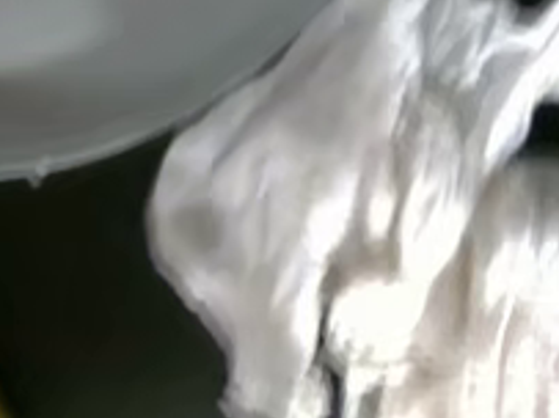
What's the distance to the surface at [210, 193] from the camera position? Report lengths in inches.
5.8

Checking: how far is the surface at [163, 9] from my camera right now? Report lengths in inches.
6.6

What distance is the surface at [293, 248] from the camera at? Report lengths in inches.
5.6

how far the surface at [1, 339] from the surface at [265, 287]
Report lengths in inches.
3.2

